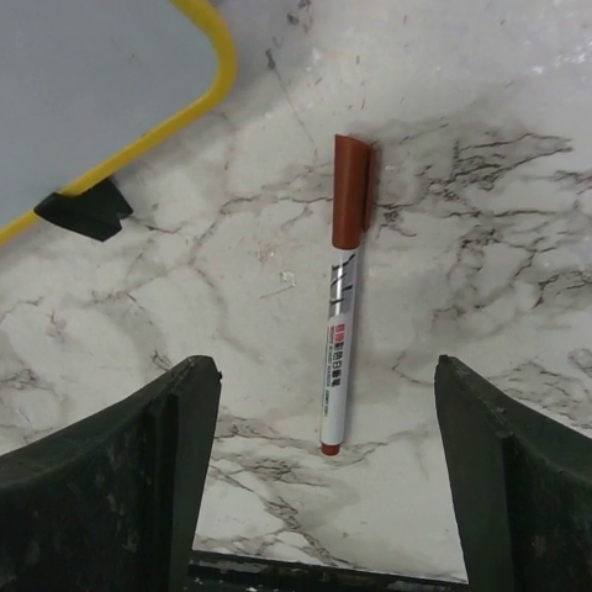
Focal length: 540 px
Q: How far does the hand need to go straight ahead to be even with the marker at 353,153, in inches? Roughly is fine.
A: 3 in forward.
